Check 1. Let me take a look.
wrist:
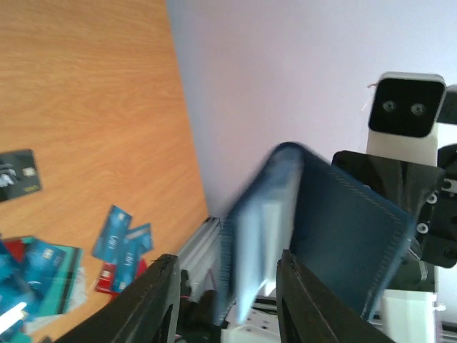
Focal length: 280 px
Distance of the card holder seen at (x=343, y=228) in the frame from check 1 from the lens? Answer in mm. 127 mm.
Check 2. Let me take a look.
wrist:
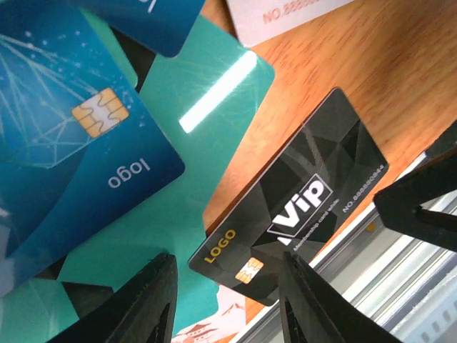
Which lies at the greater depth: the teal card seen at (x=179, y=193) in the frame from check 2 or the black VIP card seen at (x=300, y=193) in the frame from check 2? The black VIP card.
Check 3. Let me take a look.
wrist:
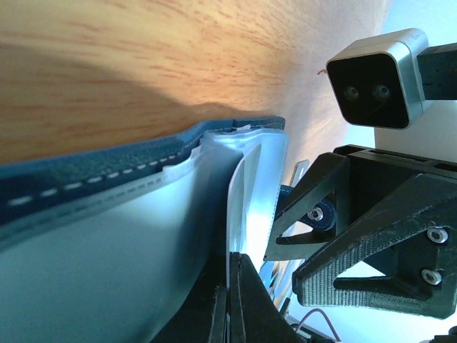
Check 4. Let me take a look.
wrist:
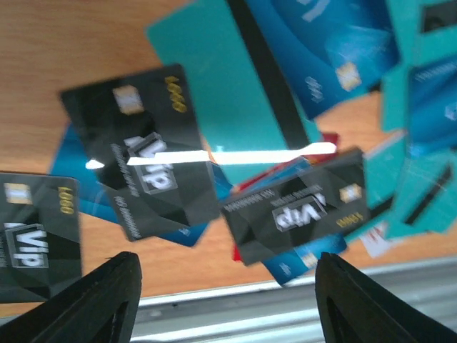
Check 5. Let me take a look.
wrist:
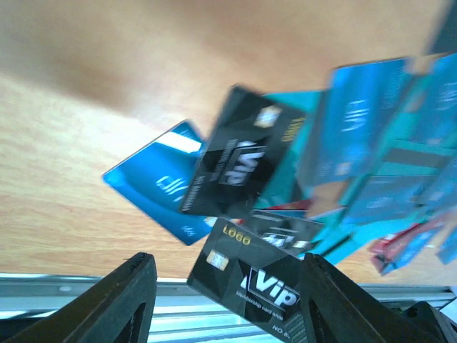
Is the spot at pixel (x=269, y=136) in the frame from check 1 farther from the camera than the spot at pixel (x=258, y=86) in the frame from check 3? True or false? True.
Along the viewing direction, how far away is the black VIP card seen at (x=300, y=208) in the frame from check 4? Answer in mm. 165 mm.
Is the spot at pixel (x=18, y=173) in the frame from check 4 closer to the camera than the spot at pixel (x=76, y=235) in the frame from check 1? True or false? True.
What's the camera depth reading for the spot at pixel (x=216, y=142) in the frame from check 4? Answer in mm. 137 mm.
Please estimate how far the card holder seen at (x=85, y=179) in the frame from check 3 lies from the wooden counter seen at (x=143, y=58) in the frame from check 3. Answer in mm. 25 mm.
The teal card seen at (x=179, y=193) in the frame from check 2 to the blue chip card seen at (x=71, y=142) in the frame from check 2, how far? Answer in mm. 34 mm.
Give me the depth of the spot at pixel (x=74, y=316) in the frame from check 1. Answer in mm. 389 mm.
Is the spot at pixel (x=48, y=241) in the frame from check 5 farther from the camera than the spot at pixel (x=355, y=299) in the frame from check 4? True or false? True.
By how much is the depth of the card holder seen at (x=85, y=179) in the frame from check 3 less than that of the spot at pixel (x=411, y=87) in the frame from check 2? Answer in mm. 65 mm.
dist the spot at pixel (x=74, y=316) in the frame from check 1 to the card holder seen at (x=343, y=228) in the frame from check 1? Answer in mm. 414 mm.
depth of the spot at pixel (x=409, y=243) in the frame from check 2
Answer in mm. 155 mm.
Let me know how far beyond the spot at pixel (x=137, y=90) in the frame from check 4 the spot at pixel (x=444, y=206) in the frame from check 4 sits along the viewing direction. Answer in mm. 68 mm.
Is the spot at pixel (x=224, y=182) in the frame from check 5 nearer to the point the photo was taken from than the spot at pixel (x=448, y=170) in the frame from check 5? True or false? True.
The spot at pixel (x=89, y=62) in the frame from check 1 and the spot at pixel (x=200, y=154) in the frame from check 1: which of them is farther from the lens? The spot at pixel (x=200, y=154) in the frame from check 1.
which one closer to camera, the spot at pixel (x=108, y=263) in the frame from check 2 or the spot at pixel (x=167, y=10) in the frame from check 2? The spot at pixel (x=167, y=10) in the frame from check 2.
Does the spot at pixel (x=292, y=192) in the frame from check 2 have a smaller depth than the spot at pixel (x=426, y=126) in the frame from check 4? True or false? True.
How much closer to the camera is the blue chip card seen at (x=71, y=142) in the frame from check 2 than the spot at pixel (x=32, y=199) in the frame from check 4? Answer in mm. 65 mm.
